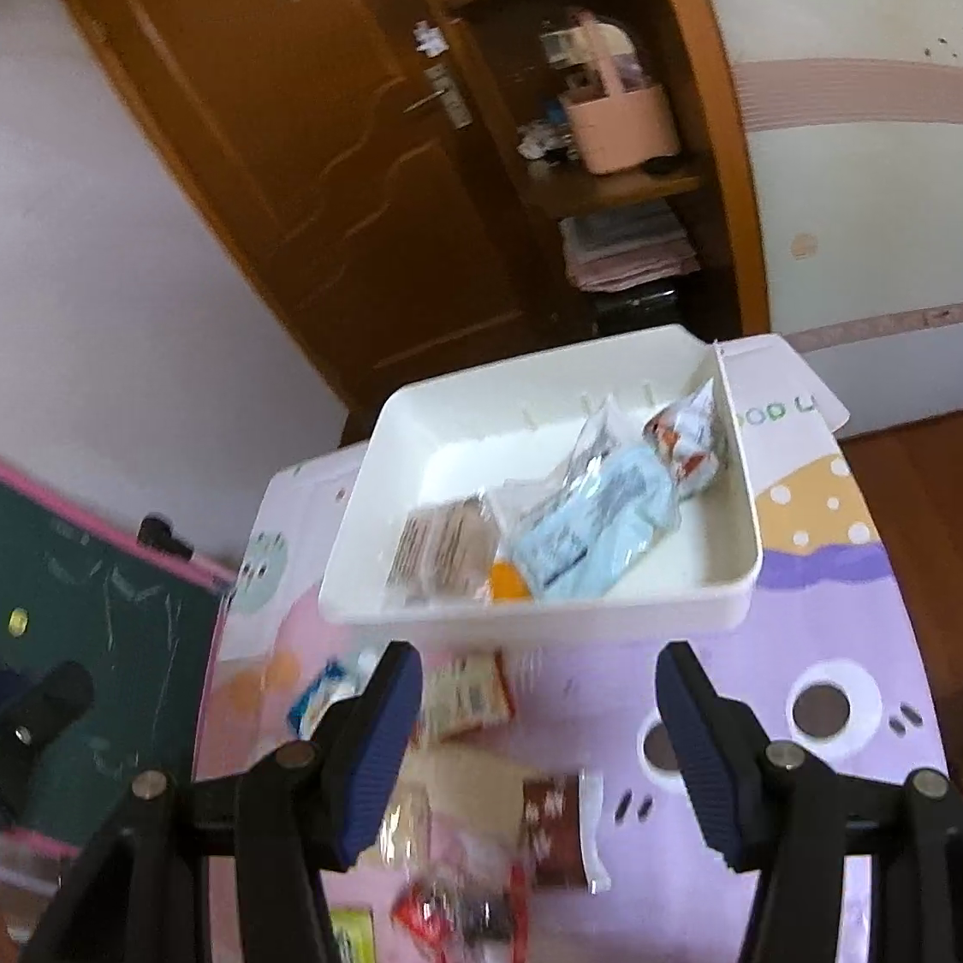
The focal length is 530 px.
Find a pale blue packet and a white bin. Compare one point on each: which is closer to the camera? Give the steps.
Pale blue packet: pixel (580, 542), depth ≈ 37.8 cm
White bin: pixel (448, 438), depth ≈ 54.9 cm
Compare the depths: 37.8 < 54.9
Answer: pale blue packet
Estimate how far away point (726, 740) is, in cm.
7.9
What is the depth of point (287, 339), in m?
1.514
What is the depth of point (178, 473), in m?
1.030
